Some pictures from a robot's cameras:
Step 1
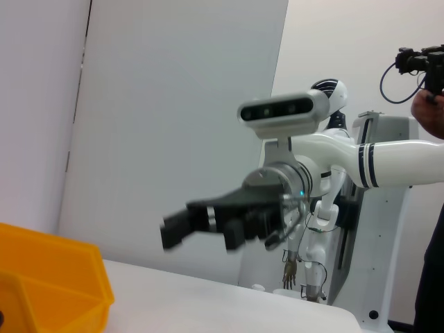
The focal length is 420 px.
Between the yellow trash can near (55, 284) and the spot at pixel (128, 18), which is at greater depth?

Between the yellow trash can near (55, 284) and the spot at pixel (128, 18), the more distant from the lens is the spot at pixel (128, 18).

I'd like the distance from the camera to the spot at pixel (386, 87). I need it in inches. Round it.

The z-distance from the camera to the spot at pixel (386, 87) is 104 in.

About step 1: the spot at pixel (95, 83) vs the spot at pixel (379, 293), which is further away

Comparing how far the spot at pixel (95, 83) and the spot at pixel (379, 293) are from the camera, the farther is the spot at pixel (379, 293).

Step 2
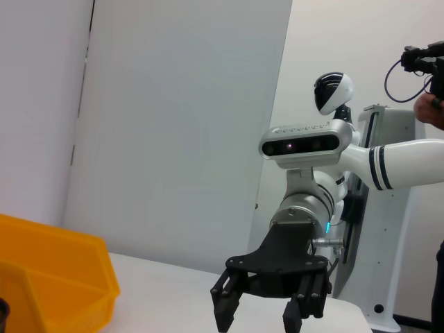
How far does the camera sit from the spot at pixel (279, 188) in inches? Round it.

The spot at pixel (279, 188) sits 109 in from the camera.

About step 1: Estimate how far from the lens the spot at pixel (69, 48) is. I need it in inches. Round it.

The spot at pixel (69, 48) has a depth from the camera of 32 in.

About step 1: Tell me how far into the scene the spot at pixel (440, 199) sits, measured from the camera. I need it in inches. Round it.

The spot at pixel (440, 199) lies at roughly 110 in from the camera.

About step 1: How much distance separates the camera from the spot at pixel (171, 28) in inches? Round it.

From where the picture was taken, the spot at pixel (171, 28) is about 34 in away.

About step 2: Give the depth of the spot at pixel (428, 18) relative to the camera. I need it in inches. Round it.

Along the camera's viewing axis, the spot at pixel (428, 18) is 101 in out.

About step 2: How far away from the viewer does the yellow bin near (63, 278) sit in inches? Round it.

The range from the camera to the yellow bin near (63, 278) is 21 in.

